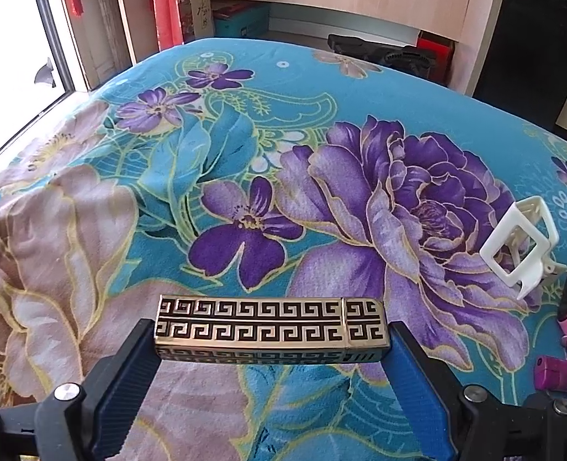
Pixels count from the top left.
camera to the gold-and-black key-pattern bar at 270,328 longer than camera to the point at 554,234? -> No
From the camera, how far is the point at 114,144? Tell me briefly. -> The point at 114,144 lies at roughly 22.6 cm from the camera.
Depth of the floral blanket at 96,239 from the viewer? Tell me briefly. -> Seen from the camera, the floral blanket at 96,239 lies at a depth of 17.6 cm.
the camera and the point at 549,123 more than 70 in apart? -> No
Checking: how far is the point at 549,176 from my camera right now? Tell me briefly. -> The estimated depth of the point at 549,176 from the camera is 23.6 cm.
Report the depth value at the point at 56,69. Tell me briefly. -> The range from the camera to the point at 56,69 is 109.2 cm.
